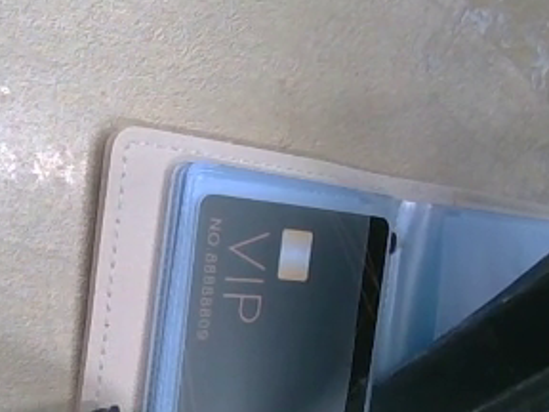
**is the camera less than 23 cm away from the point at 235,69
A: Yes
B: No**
A

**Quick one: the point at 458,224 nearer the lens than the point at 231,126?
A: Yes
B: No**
B

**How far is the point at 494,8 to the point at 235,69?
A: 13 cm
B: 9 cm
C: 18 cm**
B

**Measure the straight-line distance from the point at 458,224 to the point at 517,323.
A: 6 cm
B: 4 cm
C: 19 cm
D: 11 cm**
B

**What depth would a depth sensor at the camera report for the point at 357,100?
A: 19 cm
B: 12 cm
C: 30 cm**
A

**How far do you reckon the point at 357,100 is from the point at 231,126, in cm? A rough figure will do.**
4 cm

